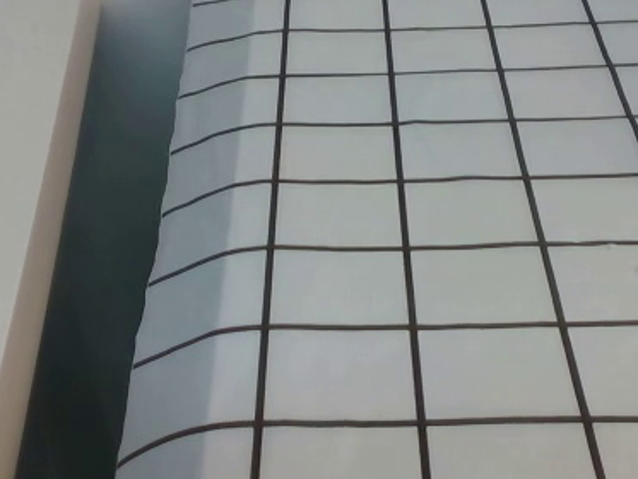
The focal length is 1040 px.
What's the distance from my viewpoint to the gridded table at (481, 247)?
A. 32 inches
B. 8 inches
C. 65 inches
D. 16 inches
D

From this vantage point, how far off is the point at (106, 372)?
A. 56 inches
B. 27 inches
B

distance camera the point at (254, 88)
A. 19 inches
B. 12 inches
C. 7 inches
A

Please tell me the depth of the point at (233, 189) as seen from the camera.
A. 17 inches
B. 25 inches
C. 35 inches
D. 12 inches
A

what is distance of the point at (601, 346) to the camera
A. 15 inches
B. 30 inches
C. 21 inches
A

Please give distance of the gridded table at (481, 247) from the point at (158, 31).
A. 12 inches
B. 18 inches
A

